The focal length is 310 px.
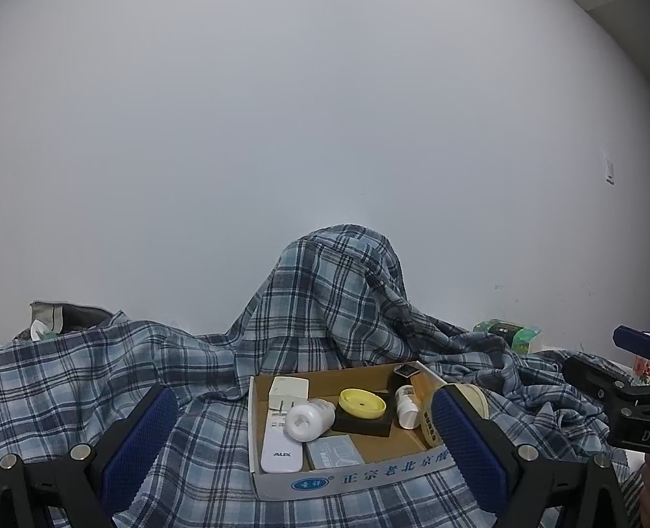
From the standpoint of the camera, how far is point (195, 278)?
493mm

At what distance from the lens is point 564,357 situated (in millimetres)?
399

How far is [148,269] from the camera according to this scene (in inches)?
18.52

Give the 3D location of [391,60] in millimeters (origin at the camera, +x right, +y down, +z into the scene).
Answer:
(143, -427, 528)

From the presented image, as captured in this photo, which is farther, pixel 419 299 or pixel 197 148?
pixel 419 299

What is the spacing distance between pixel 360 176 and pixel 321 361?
33.3cm

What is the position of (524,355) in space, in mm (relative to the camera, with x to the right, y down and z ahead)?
(357, 149, 441)

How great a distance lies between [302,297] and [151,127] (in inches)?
16.12

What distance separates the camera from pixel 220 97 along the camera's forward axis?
0.470 meters

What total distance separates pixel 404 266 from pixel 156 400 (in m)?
0.539

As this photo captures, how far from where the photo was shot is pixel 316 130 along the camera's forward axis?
1.693 feet

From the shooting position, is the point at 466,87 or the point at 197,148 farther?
the point at 466,87

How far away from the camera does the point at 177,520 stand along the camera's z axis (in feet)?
0.516

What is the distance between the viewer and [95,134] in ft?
1.371

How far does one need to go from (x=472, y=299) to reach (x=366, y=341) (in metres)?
0.345

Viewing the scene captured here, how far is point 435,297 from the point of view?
1.970 feet

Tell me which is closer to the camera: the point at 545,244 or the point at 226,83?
the point at 226,83
